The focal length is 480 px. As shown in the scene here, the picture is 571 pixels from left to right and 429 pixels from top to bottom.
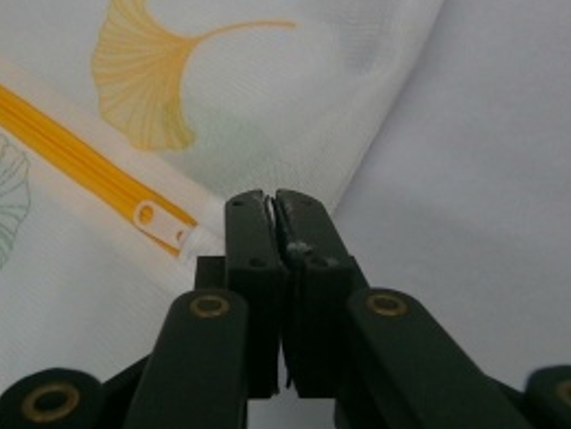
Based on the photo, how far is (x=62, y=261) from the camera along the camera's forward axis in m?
0.132

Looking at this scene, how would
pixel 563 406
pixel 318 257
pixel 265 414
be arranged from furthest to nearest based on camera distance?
pixel 265 414
pixel 318 257
pixel 563 406

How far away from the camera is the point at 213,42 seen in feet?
0.477

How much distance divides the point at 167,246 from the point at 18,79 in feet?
0.267

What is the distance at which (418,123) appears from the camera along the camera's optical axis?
133 millimetres

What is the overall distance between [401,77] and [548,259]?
60mm

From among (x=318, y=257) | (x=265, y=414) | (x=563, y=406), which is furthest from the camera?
(x=265, y=414)

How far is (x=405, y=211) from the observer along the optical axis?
0.127 meters

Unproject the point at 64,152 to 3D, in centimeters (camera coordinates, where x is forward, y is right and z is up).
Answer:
(14.1, -6.8, 1.9)

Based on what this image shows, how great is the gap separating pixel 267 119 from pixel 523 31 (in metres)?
0.074

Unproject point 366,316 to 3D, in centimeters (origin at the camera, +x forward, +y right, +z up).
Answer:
(6.9, 1.1, -1.5)

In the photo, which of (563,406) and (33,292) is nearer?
(563,406)

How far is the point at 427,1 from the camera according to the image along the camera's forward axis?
5.57 inches

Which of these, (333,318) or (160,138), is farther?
(160,138)

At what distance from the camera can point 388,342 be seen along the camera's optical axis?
6.4 centimetres

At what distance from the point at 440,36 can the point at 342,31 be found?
0.090 ft

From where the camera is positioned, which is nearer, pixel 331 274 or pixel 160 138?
pixel 331 274

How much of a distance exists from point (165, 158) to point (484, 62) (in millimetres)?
93

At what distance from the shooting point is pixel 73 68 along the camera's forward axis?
0.149 m

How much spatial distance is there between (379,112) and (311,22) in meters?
0.035

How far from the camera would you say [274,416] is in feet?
0.383

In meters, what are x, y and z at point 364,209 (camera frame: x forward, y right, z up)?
(0.128, 0.020, 0.001)

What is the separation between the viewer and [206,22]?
0.148 m
